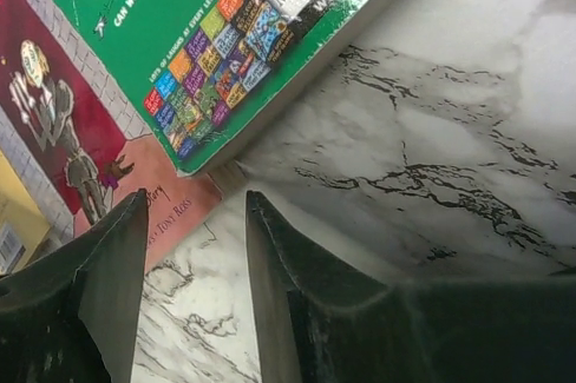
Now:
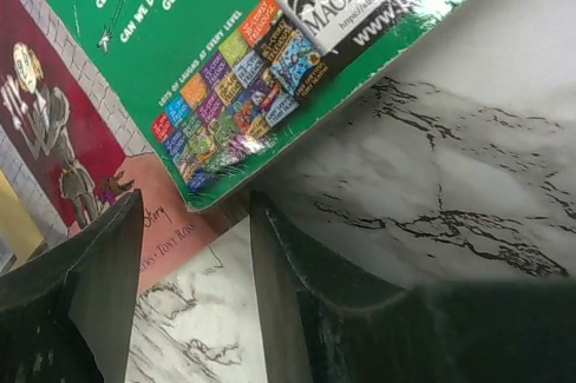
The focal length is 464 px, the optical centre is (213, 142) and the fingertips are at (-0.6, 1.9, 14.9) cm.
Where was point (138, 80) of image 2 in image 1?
[131, 61]
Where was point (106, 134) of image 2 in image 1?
[108, 121]
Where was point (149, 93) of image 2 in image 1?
[141, 72]
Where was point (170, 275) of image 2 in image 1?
[169, 253]
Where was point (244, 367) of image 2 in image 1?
[239, 336]
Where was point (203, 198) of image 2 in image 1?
[191, 164]
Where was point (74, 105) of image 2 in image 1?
[78, 95]
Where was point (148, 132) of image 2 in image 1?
[141, 108]
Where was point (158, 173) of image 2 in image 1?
[156, 153]
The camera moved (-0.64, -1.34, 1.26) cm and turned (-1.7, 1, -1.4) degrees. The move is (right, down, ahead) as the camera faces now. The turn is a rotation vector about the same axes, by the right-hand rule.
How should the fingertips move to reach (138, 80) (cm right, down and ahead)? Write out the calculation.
In image 1: (131, 61)
Lens distortion: small
Corrected for the turn = (131, 61) rotated by (1.7, -1, 1.4) degrees = (124, 44)
Disparity in y = 44 - 80 = -36 px
Pixels from centre = 44 - 142 = -98 px
Depth = (focal length × move down - pixels from centre × move ahead) / disparity = (464 × (-1.34) - (-98) × 1.26) / (-36) = (-621.76 - (-123.48)) / (-36) = -498.28 / (-36) = 13.8 cm
Right of the camera = (x - centre x) × depth / focal length = (138 - 213) × 13.8 / 464 = -2.2 cm
Down from the camera = (y - centre y) × depth / focal length = (80 - 142) × 13.8 / 464 = -1.8 cm
From the fingertips = (right, down, depth) - fingertips = (-2.2, -1.8, 13.8) - (-0.6, 1.9, 14.9) = (-1.6, -3.7, -1.1) cm
Between the fingers? no
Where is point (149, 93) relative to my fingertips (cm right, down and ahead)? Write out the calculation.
In image 1: (141, 72)
Lens distortion: small
Corrected for the turn = (141, 72) rotated by (1.7, -1, 1.4) degrees = (134, 56)
Disparity in y = 56 - 93 = -37 px
Pixels from centre = 56 - 142 = -86 px
Depth = (focal length × move down - pixels from centre × move ahead) / disparity = (464 × (-1.34) - (-86) × 1.26) / (-37) = (-621.76 - (-108.36)) / (-37) = -513.4 / (-37) = 13.9 cm
Right of the camera = (x - centre x) × depth / focal length = (149 - 213) × 13.9 / 464 = -1.9 cm
Down from the camera = (y - centre y) × depth / focal length = (93 - 142) × 13.9 / 464 = -1.5 cm
From the fingertips = (right, down, depth) - fingertips = (-1.9, -1.5, 13.9) - (-0.6, 1.9, 14.9) = (-1.3, -3.4, -1.0) cm
Between the fingers? no
